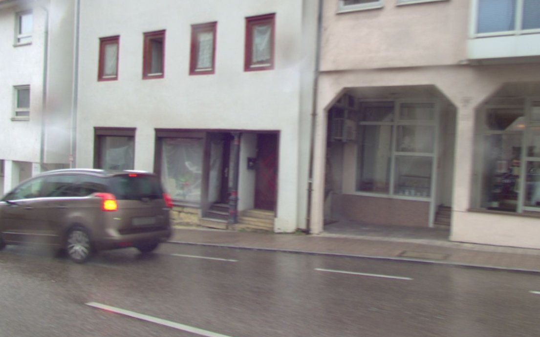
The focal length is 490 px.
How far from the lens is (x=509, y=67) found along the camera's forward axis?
31.7 ft

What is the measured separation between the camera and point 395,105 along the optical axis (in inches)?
529

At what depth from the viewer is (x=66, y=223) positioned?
27.2ft

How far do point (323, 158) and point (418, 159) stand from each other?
9.87ft

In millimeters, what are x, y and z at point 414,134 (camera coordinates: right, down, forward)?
(3811, -883, 13157)

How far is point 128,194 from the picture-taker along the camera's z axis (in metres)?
7.71

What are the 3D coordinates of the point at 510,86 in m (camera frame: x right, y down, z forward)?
(4.94, -1.63, 10.32)

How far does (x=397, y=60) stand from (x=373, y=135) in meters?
3.39

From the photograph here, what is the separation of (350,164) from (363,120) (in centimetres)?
123

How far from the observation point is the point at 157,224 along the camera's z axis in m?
7.67

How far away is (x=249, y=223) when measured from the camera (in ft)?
42.2

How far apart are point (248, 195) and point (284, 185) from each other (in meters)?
1.68

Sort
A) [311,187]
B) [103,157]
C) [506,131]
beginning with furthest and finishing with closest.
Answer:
1. [103,157]
2. [506,131]
3. [311,187]

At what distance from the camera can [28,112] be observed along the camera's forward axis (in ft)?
58.5

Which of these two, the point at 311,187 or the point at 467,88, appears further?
the point at 311,187

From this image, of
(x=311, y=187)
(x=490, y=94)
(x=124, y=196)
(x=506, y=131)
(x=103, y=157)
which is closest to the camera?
(x=124, y=196)

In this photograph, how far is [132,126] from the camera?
14651mm

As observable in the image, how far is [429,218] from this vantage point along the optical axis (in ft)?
41.1

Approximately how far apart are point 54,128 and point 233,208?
8560 mm

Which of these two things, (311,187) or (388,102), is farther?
(388,102)

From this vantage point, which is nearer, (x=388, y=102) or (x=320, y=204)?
(x=320, y=204)

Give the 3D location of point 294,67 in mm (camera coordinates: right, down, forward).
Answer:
(589, -2398, 11904)

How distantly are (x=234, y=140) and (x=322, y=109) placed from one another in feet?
11.2
